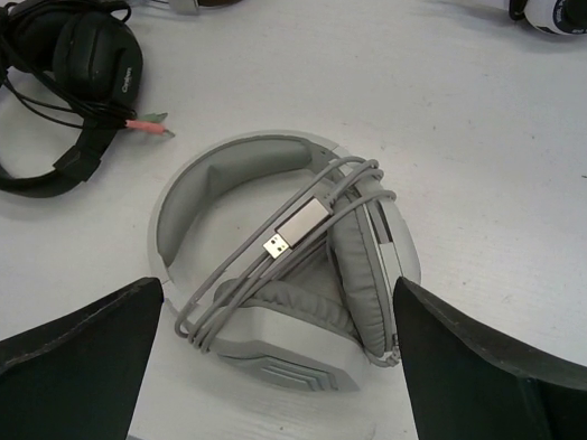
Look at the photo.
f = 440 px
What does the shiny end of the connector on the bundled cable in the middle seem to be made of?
Metal
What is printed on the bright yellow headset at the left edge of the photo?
That headset is black, not yellow.
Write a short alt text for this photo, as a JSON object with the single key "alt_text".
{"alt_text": "Two headsets with bundled cables on a pale tabletop, with dark gripper fingers at the lower edges"}
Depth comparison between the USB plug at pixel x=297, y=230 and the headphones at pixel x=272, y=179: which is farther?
the headphones
